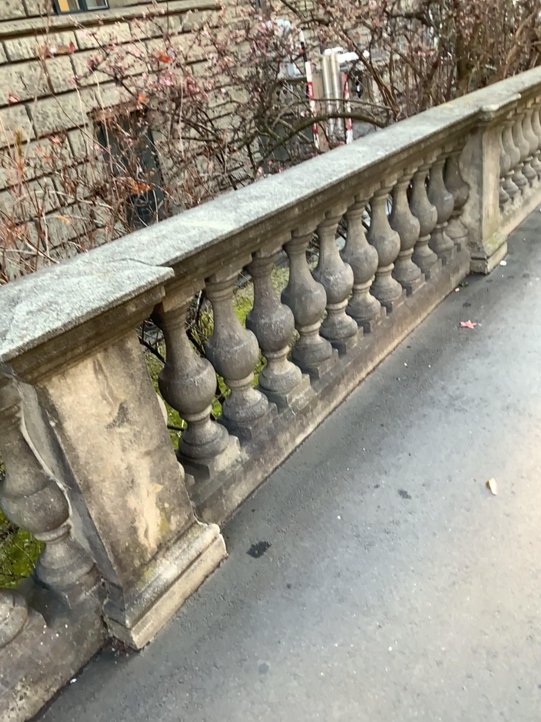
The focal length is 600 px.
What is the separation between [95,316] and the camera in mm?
1411

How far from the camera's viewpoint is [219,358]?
7.12ft

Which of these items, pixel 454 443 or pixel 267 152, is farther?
pixel 267 152

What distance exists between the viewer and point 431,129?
3.12m

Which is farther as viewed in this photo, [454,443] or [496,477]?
[454,443]

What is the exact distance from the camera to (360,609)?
1.79 meters

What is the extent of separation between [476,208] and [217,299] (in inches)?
102

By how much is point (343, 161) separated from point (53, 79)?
4.50 feet

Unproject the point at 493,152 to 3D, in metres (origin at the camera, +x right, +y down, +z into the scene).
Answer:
(1.57, -1.41, 4.18)

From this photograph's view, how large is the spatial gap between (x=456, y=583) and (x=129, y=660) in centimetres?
100

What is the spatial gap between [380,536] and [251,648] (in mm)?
587

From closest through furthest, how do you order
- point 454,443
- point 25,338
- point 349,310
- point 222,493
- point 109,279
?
point 25,338
point 109,279
point 222,493
point 454,443
point 349,310

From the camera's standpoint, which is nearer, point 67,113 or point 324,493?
point 324,493

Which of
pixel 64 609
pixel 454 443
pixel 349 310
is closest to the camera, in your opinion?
pixel 64 609

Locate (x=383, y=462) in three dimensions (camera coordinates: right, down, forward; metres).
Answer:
(0.46, 0.44, 2.38)

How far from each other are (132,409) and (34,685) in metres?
0.78

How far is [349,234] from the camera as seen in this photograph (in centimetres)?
281

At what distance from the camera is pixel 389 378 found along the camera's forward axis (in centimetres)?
298

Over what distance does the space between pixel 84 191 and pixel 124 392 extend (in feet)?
3.28

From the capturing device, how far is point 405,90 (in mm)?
4020

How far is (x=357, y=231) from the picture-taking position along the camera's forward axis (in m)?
2.86

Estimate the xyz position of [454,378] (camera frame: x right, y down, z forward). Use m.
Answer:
(0.90, 0.12, 2.89)

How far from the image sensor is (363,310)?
2986 mm
